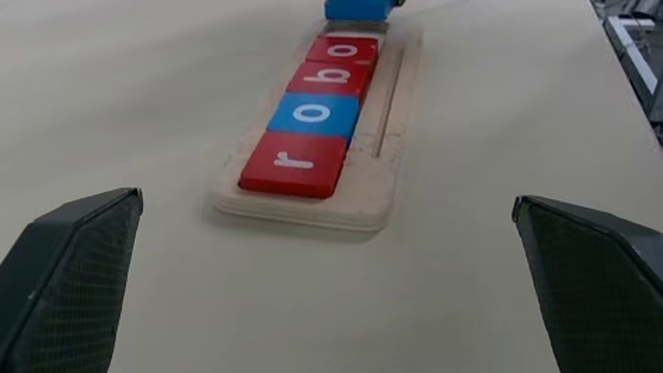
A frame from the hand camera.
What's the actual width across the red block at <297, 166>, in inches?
1.4 in

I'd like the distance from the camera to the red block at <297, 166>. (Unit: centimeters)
20.2 cm

